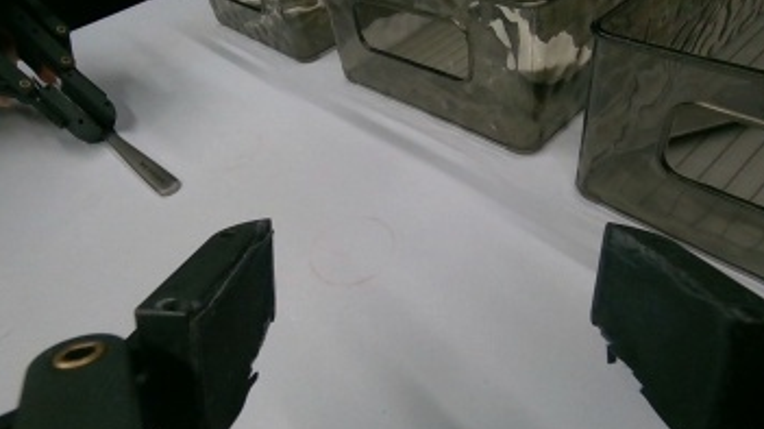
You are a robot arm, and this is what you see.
depth of the faint pencilled circle seen at <353, 249>: 21 cm
the faint pencilled circle seen at <353, 249> width estimate: 4 cm
